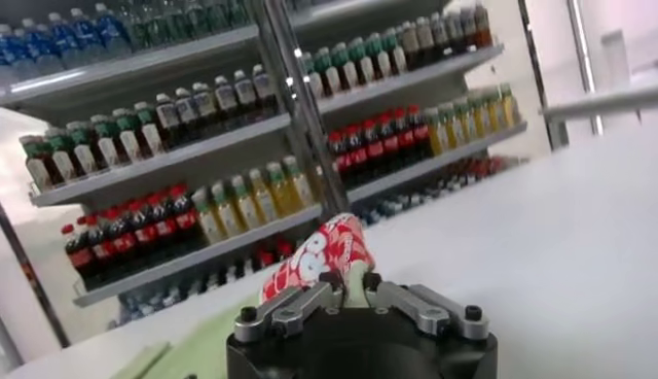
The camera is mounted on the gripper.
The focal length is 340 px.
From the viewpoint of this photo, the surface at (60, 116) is 1.36 meters away.
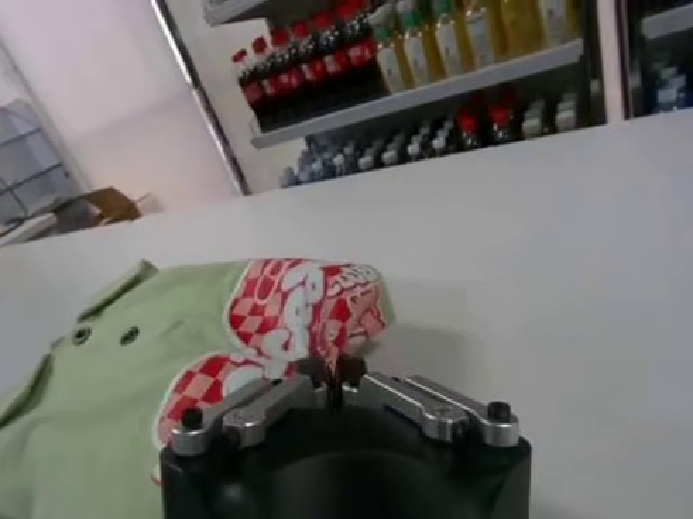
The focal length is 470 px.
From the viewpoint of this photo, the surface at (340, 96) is 1.25 meters away.
